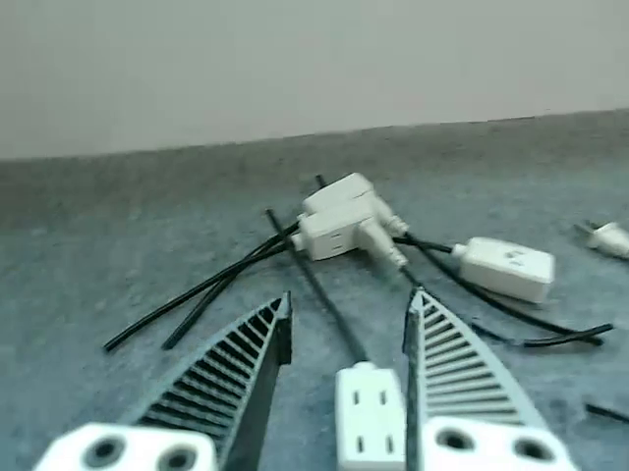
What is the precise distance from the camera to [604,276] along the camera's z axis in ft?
1.03

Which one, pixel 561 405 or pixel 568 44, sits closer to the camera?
pixel 561 405

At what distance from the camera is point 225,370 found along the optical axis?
98 mm

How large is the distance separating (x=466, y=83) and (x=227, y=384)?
1.609 ft

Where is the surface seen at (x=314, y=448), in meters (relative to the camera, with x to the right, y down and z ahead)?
(-0.001, 0.106, 0.222)

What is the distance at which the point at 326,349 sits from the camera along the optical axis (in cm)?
27.5

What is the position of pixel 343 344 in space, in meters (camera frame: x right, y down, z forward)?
(0.018, 0.067, 0.278)

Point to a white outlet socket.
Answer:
(372, 422)

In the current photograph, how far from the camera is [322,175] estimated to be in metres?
0.48

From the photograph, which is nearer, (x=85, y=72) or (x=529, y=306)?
(x=529, y=306)

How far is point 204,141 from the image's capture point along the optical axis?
51.3cm

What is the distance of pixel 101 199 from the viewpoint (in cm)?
46.3

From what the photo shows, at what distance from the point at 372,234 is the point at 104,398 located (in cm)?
20.4

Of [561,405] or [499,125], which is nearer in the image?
[561,405]

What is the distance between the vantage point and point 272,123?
1.668 feet

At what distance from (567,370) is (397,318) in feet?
0.33

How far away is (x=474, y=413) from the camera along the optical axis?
87 mm

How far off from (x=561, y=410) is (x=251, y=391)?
0.20 m
